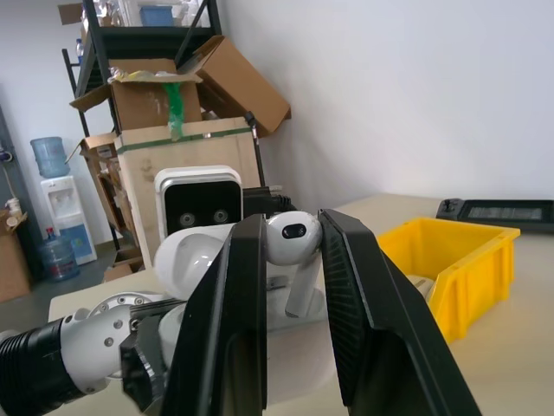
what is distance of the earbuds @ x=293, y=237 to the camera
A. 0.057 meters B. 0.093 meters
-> B. 0.093 meters
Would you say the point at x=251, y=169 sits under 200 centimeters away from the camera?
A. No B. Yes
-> B. Yes
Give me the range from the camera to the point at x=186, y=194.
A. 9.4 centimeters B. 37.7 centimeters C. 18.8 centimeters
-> C. 18.8 centimeters
